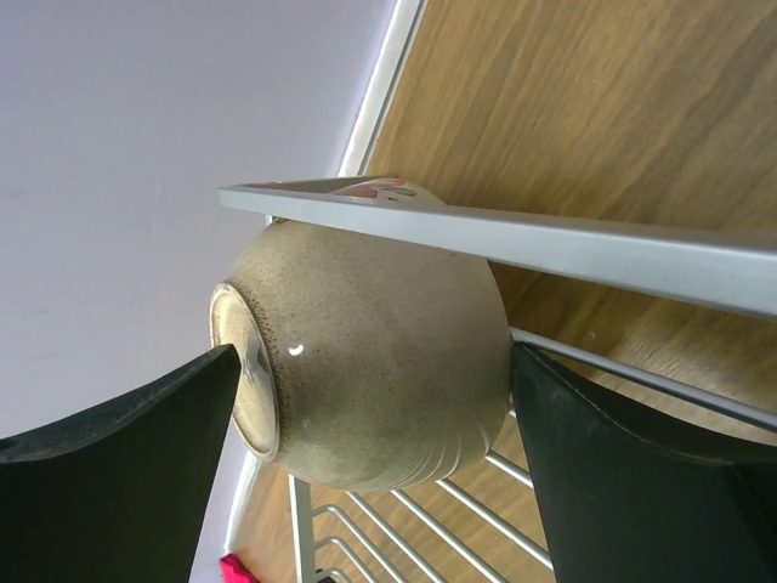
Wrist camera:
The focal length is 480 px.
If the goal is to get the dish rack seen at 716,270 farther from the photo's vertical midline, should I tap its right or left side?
Left
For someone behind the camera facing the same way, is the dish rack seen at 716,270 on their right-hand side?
Yes
